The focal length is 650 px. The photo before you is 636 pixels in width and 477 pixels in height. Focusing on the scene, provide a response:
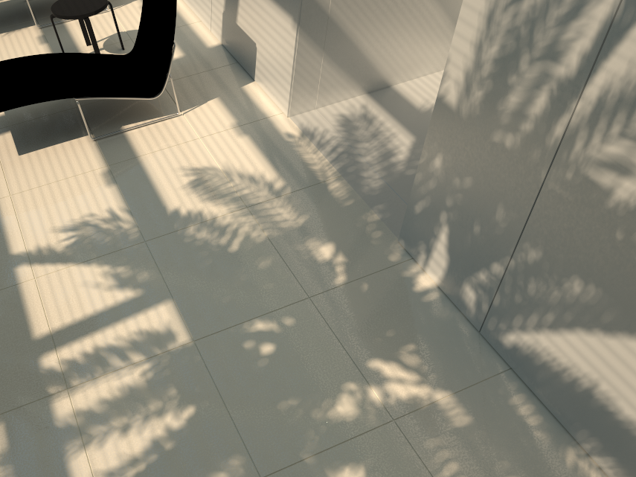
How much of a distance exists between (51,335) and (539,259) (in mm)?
3075

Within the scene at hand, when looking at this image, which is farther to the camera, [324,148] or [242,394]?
[324,148]

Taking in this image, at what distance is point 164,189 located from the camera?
5.43 m

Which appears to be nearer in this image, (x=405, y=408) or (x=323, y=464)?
(x=323, y=464)

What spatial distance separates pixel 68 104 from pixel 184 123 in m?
1.26

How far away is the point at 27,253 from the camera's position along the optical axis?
16.1ft

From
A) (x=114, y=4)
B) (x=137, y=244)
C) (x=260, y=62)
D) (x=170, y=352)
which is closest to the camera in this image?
(x=170, y=352)

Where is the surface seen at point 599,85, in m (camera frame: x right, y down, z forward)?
(1.26, -0.67, 3.12)

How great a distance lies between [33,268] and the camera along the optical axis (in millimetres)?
4770

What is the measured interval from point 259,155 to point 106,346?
2.28 meters

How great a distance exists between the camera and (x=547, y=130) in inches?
134

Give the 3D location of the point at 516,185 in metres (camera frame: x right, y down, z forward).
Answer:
(1.07, -0.27, 3.64)

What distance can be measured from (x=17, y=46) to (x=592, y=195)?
665 cm

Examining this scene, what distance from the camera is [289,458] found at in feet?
11.1

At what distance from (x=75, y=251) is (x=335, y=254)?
6.35 ft

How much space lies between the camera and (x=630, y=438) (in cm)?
306

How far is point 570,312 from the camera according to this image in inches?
132

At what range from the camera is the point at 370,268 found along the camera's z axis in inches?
179

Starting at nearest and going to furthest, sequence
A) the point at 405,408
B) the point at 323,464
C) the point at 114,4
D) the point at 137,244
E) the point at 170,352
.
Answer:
the point at 323,464
the point at 405,408
the point at 170,352
the point at 137,244
the point at 114,4

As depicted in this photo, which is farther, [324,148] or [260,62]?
[260,62]

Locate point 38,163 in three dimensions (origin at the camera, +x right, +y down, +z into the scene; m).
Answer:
(-2.41, -0.63, 5.84)

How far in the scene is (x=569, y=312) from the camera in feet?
11.0

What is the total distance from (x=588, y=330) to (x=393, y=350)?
1164 millimetres
